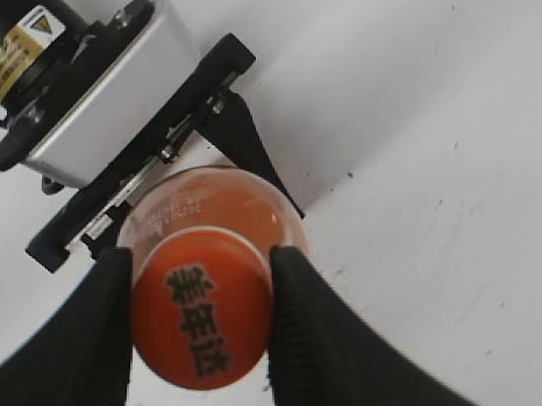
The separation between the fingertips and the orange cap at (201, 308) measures 0.9 cm.
